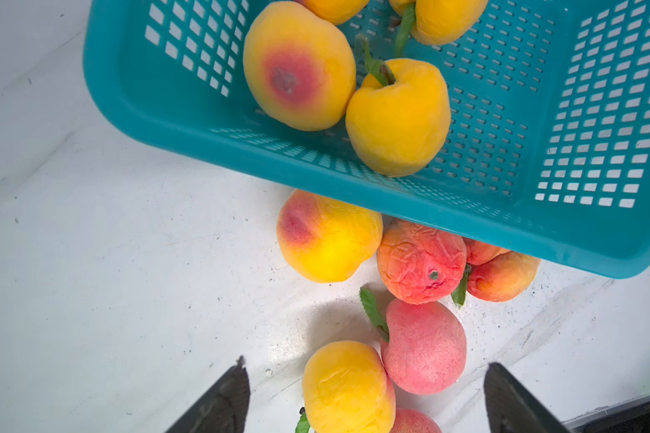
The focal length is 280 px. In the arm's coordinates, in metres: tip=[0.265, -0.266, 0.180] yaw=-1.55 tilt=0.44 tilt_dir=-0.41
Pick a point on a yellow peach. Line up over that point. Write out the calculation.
Yellow peach: pixel (328, 232)
Spot straight below the gripper: (327, 279)
Gap right in the picture: about -0.001 m
Gap up in the picture: about 0.034 m
Picture right, in the arm's axes = (cos(yaw), sin(yaw)) = (cos(-1.55), sin(-1.55)) = (0.021, -1.000)
Picture up, in the arm's axes = (-sin(yaw), cos(yaw)) = (1.000, 0.021)
Move = gap right * picture right + gap up * picture up = -0.001 * (0.021, -1.000) + 0.034 * (1.000, 0.021) = (0.034, 0.002) m
New position = tip + move = (0.265, -0.266) + (0.034, 0.002) = (0.299, -0.264) m
Length of the move = sqrt(0.034^2 + 0.002^2) = 0.034 m
Lined up before moving (within 0.02 m)? 0.034 >= 0.02, so no
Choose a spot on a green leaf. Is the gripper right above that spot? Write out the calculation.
Green leaf: pixel (367, 298)
Spot straight below the gripper: (327, 279)
Gap right in the picture: about 0.040 m
Gap up in the picture: about -0.032 m
Picture right, in the arm's axes = (cos(yaw), sin(yaw)) = (cos(-1.55), sin(-1.55)) = (0.021, -1.000)
Picture up, in the arm's axes = (-sin(yaw), cos(yaw)) = (1.000, 0.021)
Move = gap right * picture right + gap up * picture up = 0.040 * (0.021, -1.000) + (-0.032) * (1.000, 0.021) = (-0.031, -0.041) m
New position = tip + move = (0.265, -0.266) + (-0.031, -0.041) = (0.234, -0.307) m
Length of the move = sqrt((-0.031)^2 + (-0.041)^2) = 0.051 m
Lined up (within 0.02 m)? 0.051 >= 0.02, so no
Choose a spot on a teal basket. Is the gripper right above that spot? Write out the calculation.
Teal basket: pixel (578, 72)
Spot straight below the gripper: (327, 279)
Gap right in the picture: about 0.229 m
Gap up in the picture: about 0.159 m
Picture right, in the arm's axes = (cos(yaw), sin(yaw)) = (cos(-1.55), sin(-1.55)) = (0.021, -1.000)
Picture up, in the arm's axes = (-sin(yaw), cos(yaw)) = (1.000, 0.021)
Move = gap right * picture right + gap up * picture up = 0.229 * (0.021, -1.000) + 0.159 * (1.000, 0.021) = (0.164, -0.226) m
New position = tip + move = (0.265, -0.266) + (0.164, -0.226) = (0.429, -0.492) m
Length of the move = sqrt(0.164^2 + (-0.226)^2) = 0.279 m
Lined up (within 0.02 m)? 0.279 >= 0.02, so no
